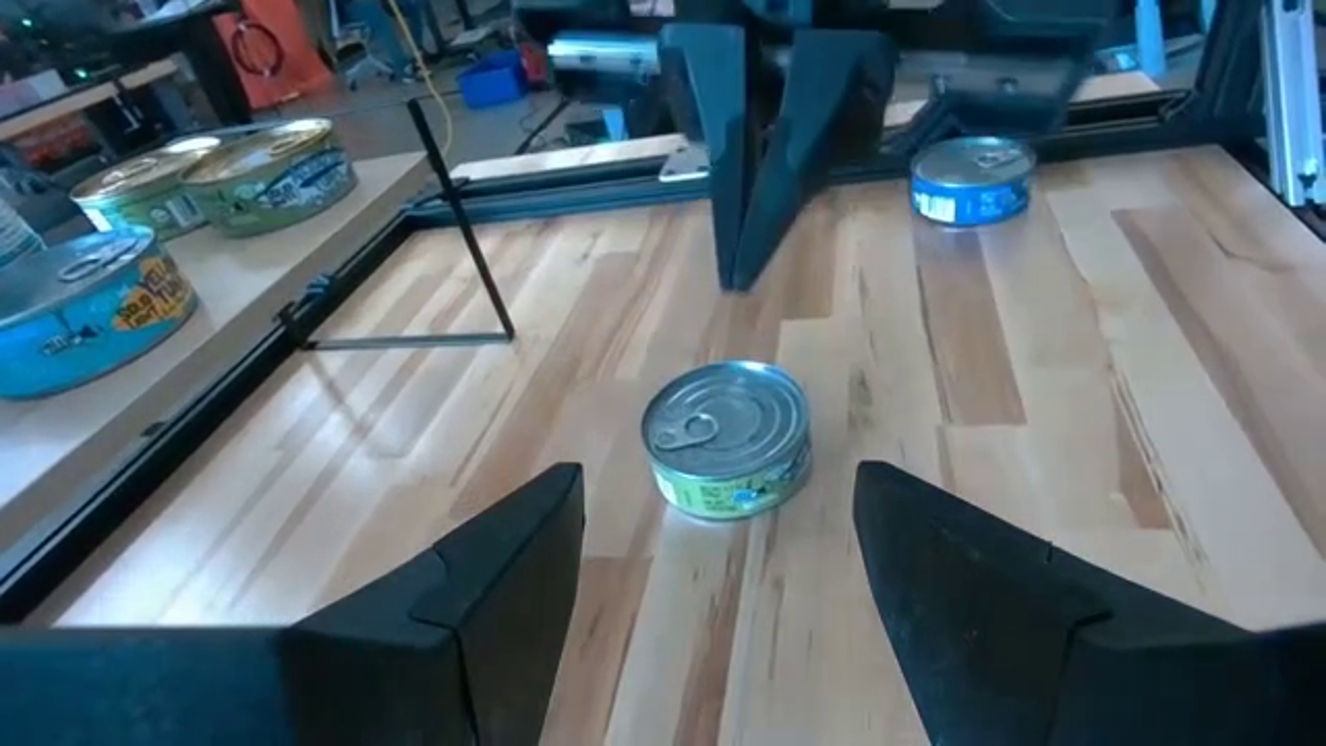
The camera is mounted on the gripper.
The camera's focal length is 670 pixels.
The tuna can at column 726, row 425 has a width of 0.08 m.
Of the tuna can at column 726, row 425 and the tin at column 131, row 195, the one nearer the lens is the tuna can.
